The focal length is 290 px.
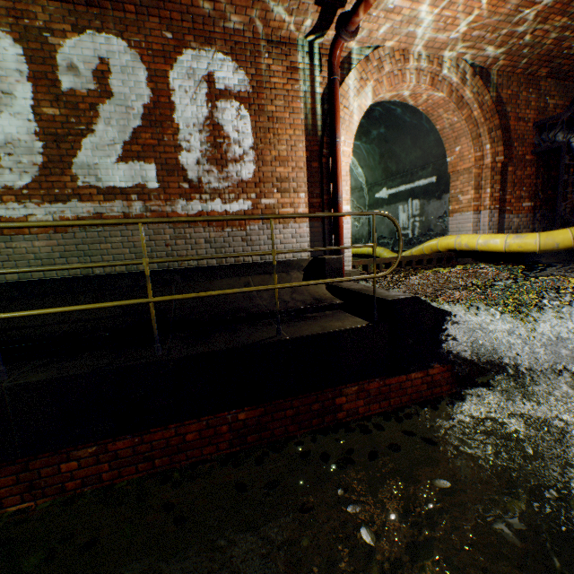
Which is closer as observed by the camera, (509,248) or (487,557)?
(487,557)

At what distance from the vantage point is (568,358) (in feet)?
15.6

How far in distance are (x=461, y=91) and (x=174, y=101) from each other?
582 cm

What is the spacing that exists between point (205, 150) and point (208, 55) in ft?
4.75

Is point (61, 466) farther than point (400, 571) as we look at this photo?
No

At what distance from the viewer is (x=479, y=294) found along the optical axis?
568cm

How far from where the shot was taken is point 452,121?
6461mm

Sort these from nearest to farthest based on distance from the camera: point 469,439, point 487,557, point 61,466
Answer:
point 61,466
point 469,439
point 487,557

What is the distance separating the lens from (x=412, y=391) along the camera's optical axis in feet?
12.6

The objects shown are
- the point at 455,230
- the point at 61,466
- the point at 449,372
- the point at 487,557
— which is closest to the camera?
the point at 61,466

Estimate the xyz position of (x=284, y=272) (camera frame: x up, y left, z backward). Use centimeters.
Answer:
(27, 4, -533)

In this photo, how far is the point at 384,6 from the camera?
457 cm

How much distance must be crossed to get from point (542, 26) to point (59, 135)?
27.9 ft

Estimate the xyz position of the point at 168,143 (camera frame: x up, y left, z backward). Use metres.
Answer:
(2.29, 1.89, -4.56)

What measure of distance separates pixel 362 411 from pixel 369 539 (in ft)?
5.10

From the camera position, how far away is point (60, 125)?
4.12 metres

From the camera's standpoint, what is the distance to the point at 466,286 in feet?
20.2

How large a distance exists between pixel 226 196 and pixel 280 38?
111 inches

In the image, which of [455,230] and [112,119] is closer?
[112,119]

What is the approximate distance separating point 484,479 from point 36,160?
857 centimetres

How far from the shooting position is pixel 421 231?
916cm

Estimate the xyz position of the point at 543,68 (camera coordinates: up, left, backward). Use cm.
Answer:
(489, -575, -643)

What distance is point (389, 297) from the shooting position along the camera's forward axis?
140 inches
